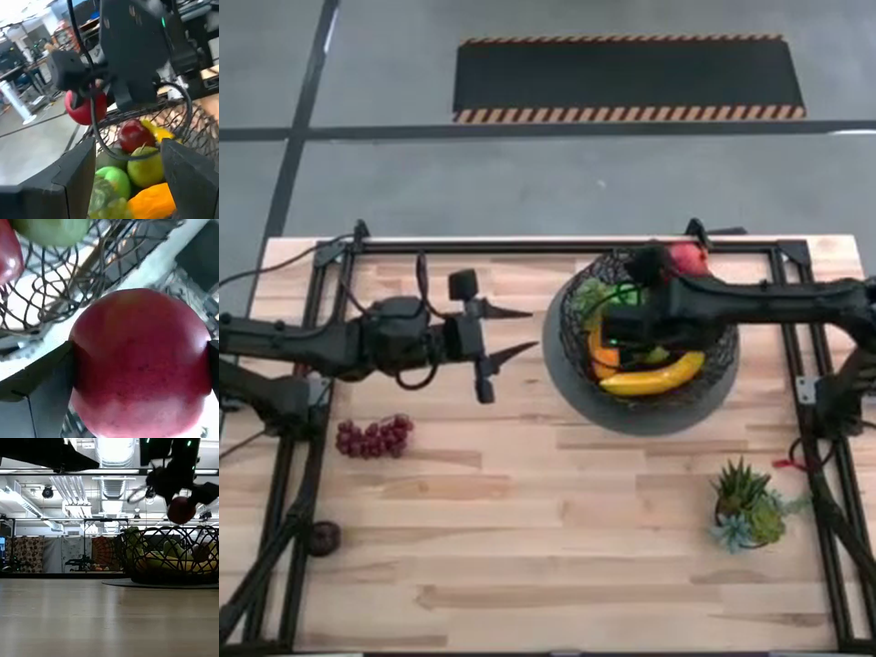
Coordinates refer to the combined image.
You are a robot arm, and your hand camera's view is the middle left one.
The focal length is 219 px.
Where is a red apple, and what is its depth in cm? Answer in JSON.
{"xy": [140, 358], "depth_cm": 8.6}
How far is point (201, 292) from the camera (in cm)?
246.8
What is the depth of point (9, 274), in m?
0.16
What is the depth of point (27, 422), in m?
0.06
